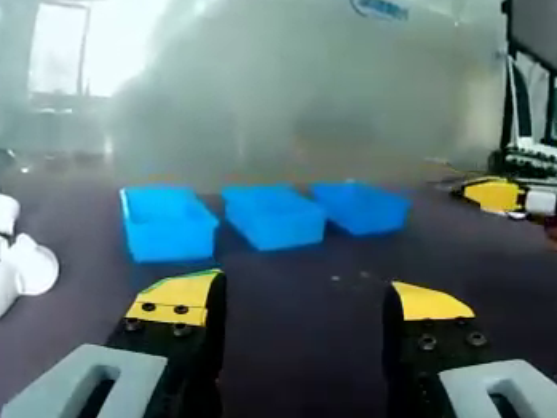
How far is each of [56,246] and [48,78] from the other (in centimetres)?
35.8

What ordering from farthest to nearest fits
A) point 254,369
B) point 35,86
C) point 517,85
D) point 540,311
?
point 517,85, point 35,86, point 540,311, point 254,369

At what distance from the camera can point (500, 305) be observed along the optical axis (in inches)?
13.19

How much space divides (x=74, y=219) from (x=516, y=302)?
659 mm

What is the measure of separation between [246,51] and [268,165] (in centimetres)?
27.3

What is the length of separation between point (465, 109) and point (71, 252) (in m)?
1.30

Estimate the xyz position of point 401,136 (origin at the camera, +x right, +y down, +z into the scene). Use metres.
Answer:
(0.384, -0.219, 0.986)

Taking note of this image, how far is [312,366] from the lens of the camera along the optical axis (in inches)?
10.47

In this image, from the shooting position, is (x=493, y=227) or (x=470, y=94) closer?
(x=493, y=227)

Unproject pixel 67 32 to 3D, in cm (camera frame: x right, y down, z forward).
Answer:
(-43.3, -31.7, 50.6)

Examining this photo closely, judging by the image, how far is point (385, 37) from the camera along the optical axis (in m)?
0.84

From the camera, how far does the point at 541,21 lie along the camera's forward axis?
2.093ft

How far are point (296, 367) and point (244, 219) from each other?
28.2 cm

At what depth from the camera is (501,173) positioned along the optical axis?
0.76m

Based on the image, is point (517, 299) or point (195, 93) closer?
point (517, 299)

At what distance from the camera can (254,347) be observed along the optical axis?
286mm

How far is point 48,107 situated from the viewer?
21.25 inches

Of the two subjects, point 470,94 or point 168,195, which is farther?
point 470,94

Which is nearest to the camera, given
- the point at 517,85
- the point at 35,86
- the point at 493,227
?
the point at 35,86

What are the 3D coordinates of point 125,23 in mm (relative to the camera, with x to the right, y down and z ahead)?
(-322, -353, 552)

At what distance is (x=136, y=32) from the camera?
22.43 inches

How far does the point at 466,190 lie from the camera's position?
1.032 feet

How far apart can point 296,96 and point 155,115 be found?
1.114 feet
